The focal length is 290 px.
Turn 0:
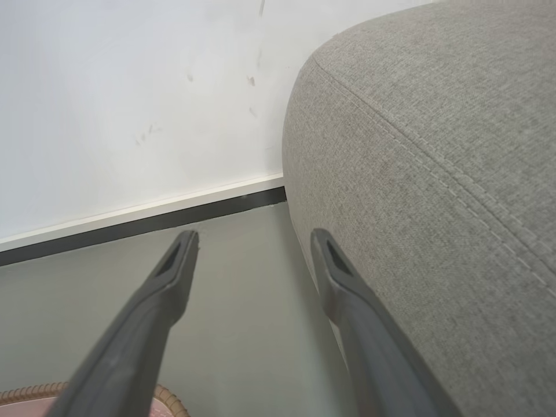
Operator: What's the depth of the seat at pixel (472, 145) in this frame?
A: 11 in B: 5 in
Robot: B
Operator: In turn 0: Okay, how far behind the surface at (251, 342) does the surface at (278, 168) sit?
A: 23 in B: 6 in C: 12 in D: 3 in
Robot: B
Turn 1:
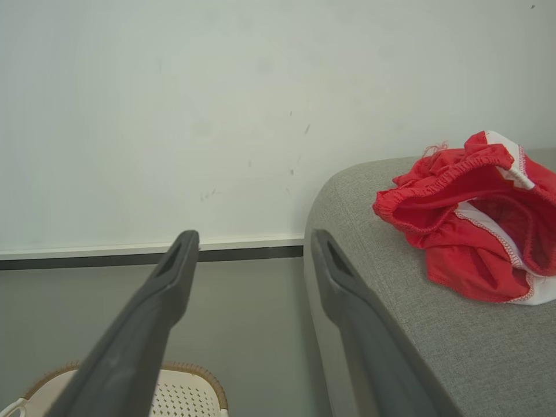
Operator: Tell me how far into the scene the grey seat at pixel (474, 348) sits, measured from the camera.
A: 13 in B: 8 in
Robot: B
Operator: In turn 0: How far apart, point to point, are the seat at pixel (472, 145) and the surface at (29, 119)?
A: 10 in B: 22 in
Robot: B
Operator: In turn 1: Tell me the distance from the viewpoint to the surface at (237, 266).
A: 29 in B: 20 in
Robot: A
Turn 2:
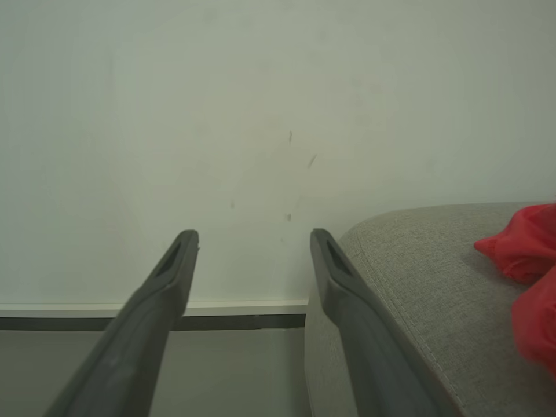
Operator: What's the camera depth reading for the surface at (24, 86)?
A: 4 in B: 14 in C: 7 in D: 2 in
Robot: B
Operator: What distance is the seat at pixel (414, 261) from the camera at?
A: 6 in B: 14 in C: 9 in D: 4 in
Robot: C
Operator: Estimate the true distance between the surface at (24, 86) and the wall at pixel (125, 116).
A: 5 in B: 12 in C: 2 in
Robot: A
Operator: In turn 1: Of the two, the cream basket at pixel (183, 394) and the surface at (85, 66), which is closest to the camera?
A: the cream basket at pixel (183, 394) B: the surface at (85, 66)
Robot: A
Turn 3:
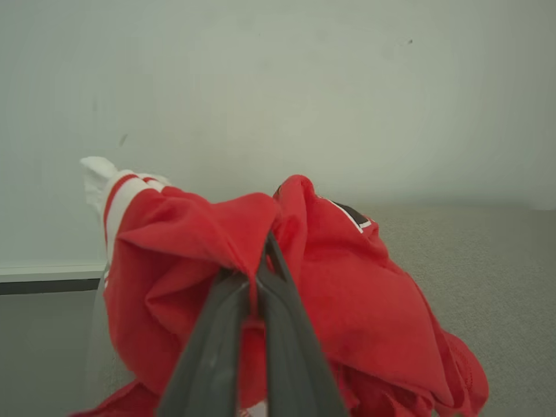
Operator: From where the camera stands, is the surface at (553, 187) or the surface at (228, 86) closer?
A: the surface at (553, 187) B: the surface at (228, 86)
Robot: B
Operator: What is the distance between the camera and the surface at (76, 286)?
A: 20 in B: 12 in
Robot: A
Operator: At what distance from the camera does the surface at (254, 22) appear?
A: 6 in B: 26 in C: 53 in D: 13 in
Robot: D
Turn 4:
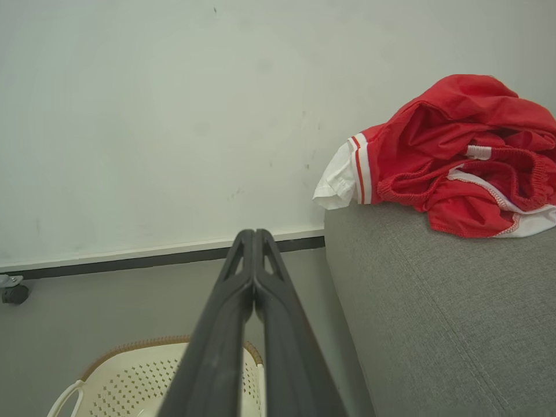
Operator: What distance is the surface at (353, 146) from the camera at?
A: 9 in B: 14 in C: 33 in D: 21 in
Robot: B
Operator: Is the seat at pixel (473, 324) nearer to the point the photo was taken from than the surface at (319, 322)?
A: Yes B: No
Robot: A
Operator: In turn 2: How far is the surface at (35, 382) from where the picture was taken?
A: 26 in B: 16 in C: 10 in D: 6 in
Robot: B
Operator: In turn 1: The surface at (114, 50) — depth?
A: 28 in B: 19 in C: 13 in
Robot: B
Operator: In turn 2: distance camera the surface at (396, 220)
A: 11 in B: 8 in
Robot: A
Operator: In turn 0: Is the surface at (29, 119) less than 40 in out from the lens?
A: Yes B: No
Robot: A
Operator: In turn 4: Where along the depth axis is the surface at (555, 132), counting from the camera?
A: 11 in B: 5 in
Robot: A
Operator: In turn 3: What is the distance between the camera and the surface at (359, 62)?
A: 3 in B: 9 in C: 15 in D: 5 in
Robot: C
